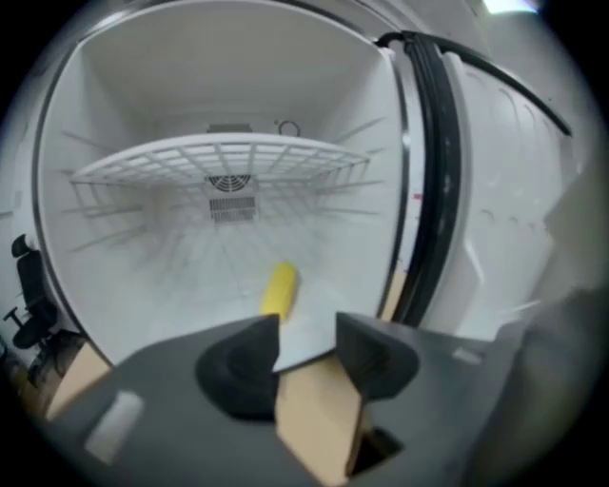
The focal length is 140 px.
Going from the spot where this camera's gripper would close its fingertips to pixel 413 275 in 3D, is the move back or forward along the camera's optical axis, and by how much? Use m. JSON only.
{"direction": "forward", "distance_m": 0.032}

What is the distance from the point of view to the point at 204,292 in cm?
26.1

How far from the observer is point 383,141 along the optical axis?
139 millimetres

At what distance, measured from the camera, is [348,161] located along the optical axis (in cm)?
17.8

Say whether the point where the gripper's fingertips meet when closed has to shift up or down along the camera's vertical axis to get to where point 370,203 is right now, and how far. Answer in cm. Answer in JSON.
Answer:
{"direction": "up", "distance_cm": 10.8}

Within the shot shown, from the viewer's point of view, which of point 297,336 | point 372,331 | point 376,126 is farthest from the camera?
point 297,336

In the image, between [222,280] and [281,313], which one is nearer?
[281,313]

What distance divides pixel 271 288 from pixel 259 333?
0.567 ft

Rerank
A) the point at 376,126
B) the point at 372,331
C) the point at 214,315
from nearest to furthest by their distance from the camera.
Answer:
1. the point at 372,331
2. the point at 376,126
3. the point at 214,315

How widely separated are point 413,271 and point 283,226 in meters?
0.251

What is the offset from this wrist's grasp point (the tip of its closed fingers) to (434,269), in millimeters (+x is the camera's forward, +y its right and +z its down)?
(11, 128, -26)

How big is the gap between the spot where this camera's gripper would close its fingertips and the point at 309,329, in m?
0.126

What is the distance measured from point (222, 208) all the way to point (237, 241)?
71mm

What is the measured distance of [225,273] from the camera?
10.92 inches

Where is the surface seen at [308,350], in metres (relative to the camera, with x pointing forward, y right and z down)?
(0.173, 0.004, 0.149)

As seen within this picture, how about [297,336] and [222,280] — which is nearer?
[297,336]

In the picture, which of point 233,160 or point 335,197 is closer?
point 233,160

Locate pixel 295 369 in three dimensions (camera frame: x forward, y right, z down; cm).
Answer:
(18.2, -1.7, 19.7)

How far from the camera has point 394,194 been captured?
14.6cm

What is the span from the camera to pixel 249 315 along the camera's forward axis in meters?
0.232

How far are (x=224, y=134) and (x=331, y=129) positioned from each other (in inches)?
8.08

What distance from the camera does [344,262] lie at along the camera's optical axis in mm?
249

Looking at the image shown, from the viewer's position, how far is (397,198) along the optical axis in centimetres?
14.4

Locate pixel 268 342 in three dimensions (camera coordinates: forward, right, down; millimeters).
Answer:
(82, -25, 66)

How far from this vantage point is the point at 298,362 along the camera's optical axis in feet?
0.517

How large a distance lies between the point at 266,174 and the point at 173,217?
199 mm

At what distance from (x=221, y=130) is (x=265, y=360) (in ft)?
1.107
